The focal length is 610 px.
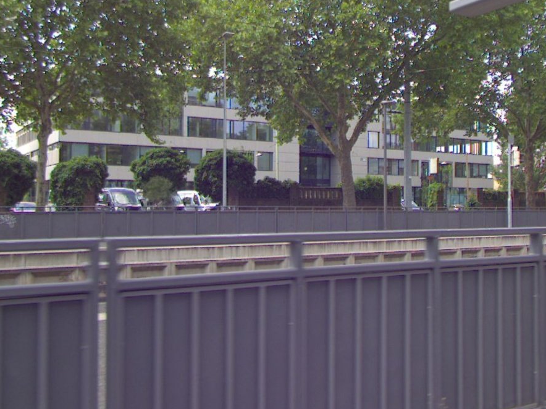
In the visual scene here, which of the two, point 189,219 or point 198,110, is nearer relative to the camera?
point 189,219

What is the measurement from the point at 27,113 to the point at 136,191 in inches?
570

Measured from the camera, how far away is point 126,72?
2539cm

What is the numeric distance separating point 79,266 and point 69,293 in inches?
95.0

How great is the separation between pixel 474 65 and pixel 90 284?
1170 inches

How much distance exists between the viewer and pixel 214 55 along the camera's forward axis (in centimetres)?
2925

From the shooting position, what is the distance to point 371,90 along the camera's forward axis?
104 feet

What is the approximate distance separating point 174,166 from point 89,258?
24.9 metres

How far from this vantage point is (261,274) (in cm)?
1357

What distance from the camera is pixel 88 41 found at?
782 inches

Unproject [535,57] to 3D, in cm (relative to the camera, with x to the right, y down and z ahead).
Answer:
(1588, -858, 3687)

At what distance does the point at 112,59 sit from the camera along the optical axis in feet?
82.7

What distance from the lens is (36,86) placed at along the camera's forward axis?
24.4 metres

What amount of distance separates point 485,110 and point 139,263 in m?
29.6

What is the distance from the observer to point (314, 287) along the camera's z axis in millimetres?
6888

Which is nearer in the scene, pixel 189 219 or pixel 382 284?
pixel 382 284

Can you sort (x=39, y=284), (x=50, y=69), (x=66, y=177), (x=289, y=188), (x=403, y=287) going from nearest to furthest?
(x=403, y=287) → (x=39, y=284) → (x=50, y=69) → (x=66, y=177) → (x=289, y=188)

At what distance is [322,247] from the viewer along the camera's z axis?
51.0ft

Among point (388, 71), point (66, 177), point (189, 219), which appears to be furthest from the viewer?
point (66, 177)

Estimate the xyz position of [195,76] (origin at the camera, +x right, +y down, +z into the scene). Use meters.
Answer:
(-4.15, -6.58, 32.12)

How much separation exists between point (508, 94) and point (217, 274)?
39475 millimetres

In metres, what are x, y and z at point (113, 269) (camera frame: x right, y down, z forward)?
(-3.34, 1.30, 12.70)
